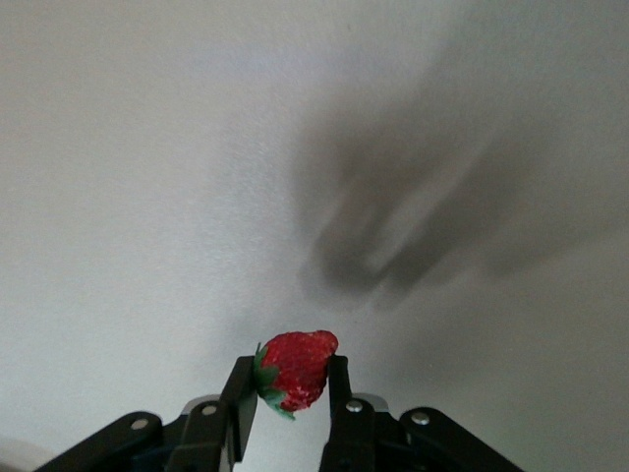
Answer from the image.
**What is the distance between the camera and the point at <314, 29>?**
0.132 meters

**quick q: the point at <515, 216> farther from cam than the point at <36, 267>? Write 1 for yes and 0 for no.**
0

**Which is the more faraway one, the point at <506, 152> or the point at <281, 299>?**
the point at <281, 299>

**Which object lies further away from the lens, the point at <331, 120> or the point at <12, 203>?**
the point at <12, 203>

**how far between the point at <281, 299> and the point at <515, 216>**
0.113 meters

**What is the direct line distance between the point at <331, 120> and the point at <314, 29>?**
0.032 meters

